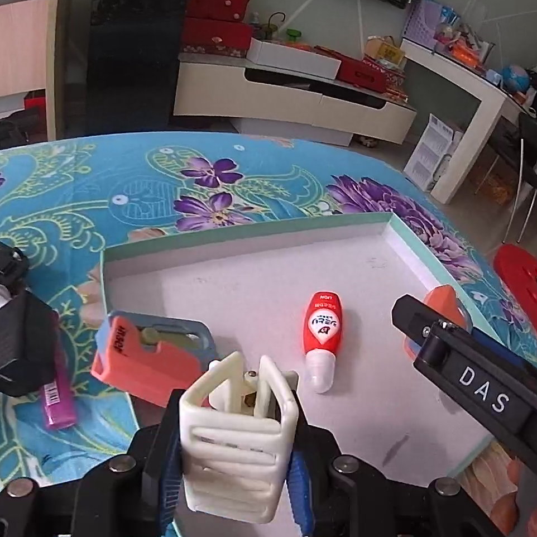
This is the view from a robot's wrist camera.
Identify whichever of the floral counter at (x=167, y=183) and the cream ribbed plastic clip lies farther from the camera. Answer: the floral counter
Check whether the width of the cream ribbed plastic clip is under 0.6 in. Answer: no
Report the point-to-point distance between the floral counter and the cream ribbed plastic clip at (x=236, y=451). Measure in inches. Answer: around 11.5 in
